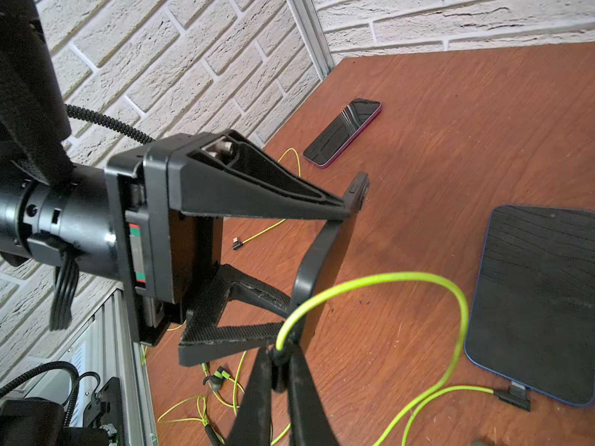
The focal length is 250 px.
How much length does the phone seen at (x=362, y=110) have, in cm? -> The actual length of the phone seen at (x=362, y=110) is close to 14.5 centimeters.
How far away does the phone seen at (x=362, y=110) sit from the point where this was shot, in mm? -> The distance from the camera to the phone seen at (x=362, y=110) is 435 millimeters.
